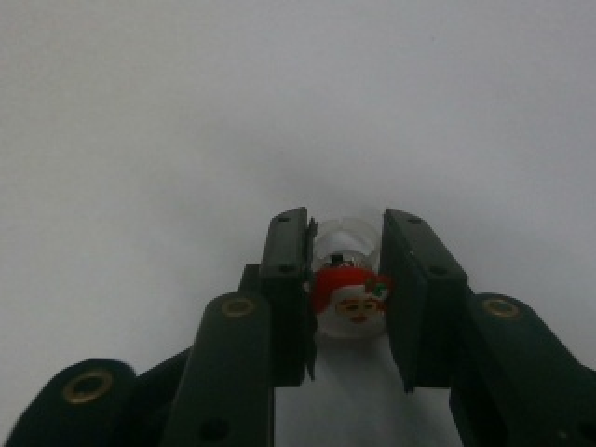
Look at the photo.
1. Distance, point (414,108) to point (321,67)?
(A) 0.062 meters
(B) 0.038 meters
(B)
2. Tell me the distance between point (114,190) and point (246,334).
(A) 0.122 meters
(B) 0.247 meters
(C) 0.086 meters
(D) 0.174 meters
(C)
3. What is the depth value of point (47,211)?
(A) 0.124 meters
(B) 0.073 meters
(A)
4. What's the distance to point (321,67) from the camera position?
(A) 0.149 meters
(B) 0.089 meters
(A)
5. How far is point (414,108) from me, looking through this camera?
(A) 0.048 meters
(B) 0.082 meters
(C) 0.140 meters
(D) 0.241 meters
(C)
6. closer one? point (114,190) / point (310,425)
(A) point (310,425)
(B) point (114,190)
(A)
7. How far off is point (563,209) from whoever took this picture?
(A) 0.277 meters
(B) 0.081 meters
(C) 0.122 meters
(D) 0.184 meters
(C)
